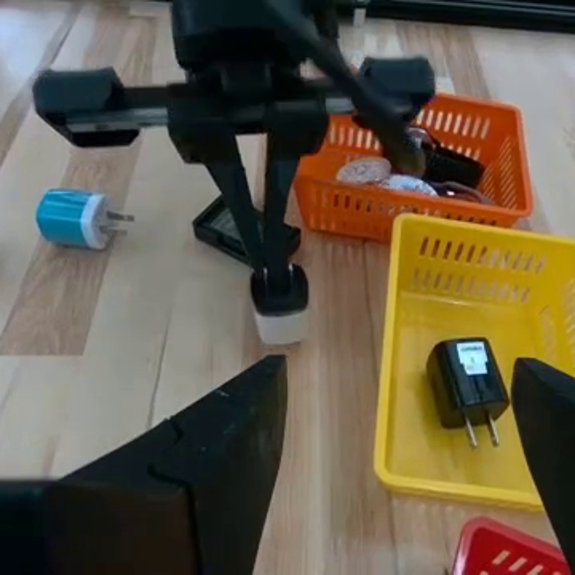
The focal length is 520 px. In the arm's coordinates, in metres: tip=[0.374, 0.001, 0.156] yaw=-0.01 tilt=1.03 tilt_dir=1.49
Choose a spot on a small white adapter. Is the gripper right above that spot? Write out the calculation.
Small white adapter: pixel (278, 313)
Spot straight below the gripper: (335, 552)
Offset right in the picture ≈ -0.035 m
Offset up in the picture ≈ 0.106 m
Picture right, in the arm's axes = (cos(yaw), sin(yaw)) = (cos(-0.01), sin(-0.01)) = (1.000, -0.010)
Picture up, in the arm's axes = (-sin(yaw), cos(yaw)) = (0.010, 1.000)
Move = offset right × picture right + offset up × picture up = -0.035 × (1.000, -0.010) + 0.106 × (0.010, 1.000) = (-0.034, 0.106) m
Target = tip + move = (0.374, 0.001) + (-0.034, 0.106) = (0.340, 0.107) m
Length of the move = √((-0.034)² + 0.106²) = 0.111 m
Lined up (within 0.02 m)? 0.111 ≥ 0.02, so no
